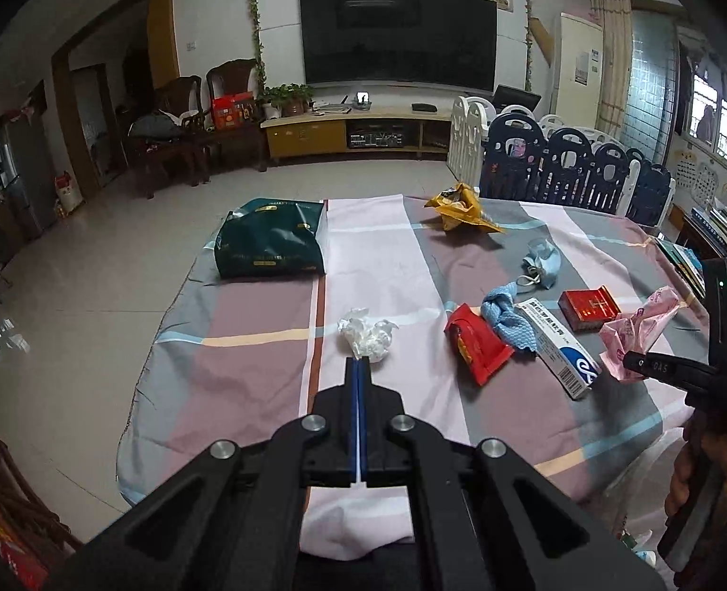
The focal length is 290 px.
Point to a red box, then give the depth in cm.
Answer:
(590, 305), 30.7 cm

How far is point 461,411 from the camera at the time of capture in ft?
0.80

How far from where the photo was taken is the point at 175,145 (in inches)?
71.20

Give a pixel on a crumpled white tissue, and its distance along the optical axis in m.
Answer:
(367, 337), 0.281 m

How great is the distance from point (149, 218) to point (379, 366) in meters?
2.29

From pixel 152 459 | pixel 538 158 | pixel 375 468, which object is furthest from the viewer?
pixel 538 158

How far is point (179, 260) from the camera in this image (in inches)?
52.21

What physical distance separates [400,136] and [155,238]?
75.49 inches

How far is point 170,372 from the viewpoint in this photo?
263mm

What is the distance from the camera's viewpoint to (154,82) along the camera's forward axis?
5.598 feet

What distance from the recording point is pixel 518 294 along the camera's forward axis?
356mm

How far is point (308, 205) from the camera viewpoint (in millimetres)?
384

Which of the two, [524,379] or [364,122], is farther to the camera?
[364,122]

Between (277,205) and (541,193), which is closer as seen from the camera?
(277,205)

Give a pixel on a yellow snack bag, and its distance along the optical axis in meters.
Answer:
[458,208], 0.416 meters

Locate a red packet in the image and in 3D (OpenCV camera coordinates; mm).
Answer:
(478, 341), at (110, 44, 261)

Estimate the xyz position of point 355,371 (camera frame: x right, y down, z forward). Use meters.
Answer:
(-0.003, 0.029, 0.109)

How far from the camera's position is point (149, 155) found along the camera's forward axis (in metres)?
1.82

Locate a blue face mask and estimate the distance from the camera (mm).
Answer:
[542,263], 358 mm

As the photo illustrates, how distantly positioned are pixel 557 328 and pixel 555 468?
159mm

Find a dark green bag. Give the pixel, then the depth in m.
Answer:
(271,242), 0.360 m

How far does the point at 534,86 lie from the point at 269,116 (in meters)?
2.46

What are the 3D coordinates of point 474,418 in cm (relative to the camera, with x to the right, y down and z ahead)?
(10.2, 11.3, 23.8)
